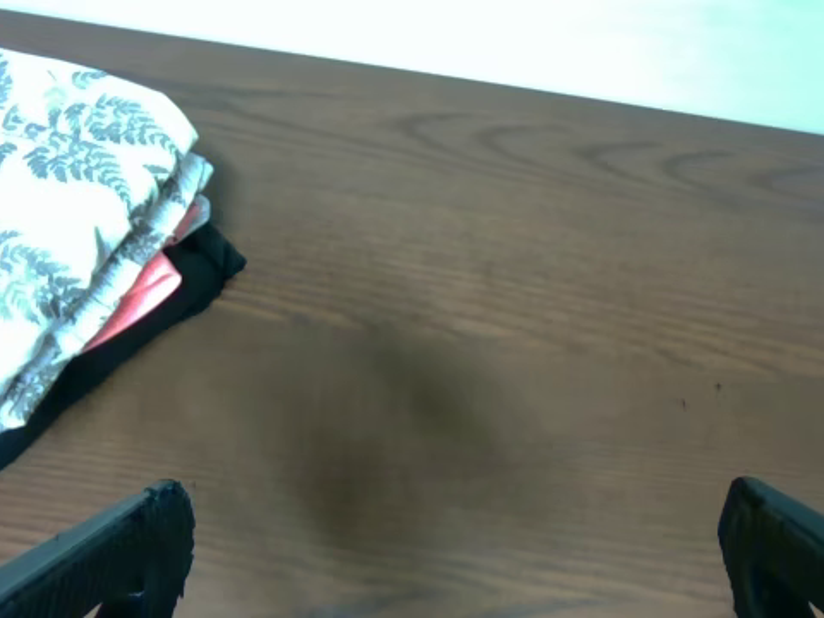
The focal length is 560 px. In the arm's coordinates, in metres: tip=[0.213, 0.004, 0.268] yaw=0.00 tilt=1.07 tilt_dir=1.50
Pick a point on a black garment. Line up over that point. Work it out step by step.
Black garment: pixel (196, 273)
Going straight down, the gripper lands: below the image
Gap right in the image ≈ -0.144 m
Gap up in the image ≈ 0.217 m
Image right, in the arm's axes = (cos(yaw), sin(yaw)) = (cos(0.00), sin(0.00)) = (1.000, 0.000)
Image up, in the arm's axes = (-sin(yaw), cos(yaw)) = (0.000, 1.000)
Move = gap right × image right + gap up × image up = -0.144 × (1.000, 0.000) + 0.217 × (0.000, 1.000) = (-0.144, 0.217) m
Goal = tip + move = (0.213, 0.004) + (-0.144, 0.217) = (0.069, 0.221) m
Distance to move = √((-0.144)² + 0.217²) = 0.260 m
Lined up before moving (within 0.02 m)? 0.260 ≥ 0.02, so no
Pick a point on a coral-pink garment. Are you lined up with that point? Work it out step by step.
Coral-pink garment: pixel (151, 282)
Going straight down, the gripper lands: below the image
Gap right in the image ≈ -0.161 m
Gap up in the image ≈ 0.190 m
Image right, in the arm's axes = (cos(yaw), sin(yaw)) = (cos(0.00), sin(0.00)) = (1.000, 0.000)
Image up, in the arm's axes = (-sin(yaw), cos(yaw)) = (0.000, 1.000)
Move = gap right × image right + gap up × image up = -0.161 × (1.000, 0.000) + 0.190 × (0.000, 1.000) = (-0.161, 0.190) m
Goal = tip + move = (0.213, 0.004) + (-0.161, 0.190) = (0.052, 0.194) m
Distance to move = √((-0.161)² + 0.190²) = 0.249 m
Lined up (within 0.02 m)? 0.249 ≥ 0.02, so no
